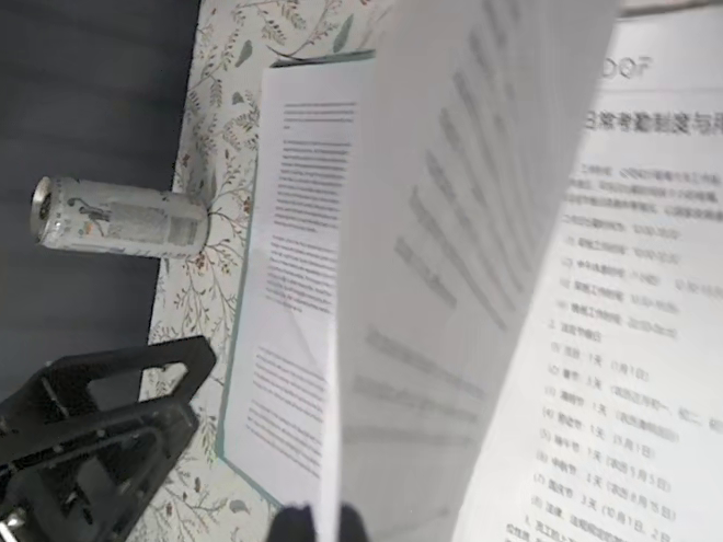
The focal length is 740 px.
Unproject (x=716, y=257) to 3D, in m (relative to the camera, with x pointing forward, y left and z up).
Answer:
(0.320, -0.147, 0.008)

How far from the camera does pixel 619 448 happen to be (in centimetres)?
35.4

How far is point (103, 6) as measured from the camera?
28.07 inches

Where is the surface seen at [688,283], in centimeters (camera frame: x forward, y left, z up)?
(32.9, -13.8, -0.2)

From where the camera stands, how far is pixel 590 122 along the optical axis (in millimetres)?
366

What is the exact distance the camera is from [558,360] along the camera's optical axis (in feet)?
1.244

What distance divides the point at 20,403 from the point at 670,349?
0.922 ft

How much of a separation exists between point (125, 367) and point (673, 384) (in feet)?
0.799

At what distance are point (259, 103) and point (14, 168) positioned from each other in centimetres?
25.9

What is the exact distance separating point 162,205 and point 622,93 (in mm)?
422

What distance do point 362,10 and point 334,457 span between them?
46.3 cm

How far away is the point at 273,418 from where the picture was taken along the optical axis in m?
0.576

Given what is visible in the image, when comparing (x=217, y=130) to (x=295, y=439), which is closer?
(x=295, y=439)

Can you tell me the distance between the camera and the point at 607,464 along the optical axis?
0.359m

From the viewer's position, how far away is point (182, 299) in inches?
27.89

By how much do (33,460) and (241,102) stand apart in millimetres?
431

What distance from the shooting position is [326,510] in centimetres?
9.5

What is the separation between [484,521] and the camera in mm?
409

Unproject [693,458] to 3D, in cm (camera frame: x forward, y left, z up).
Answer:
(32.8, -13.4, -6.8)
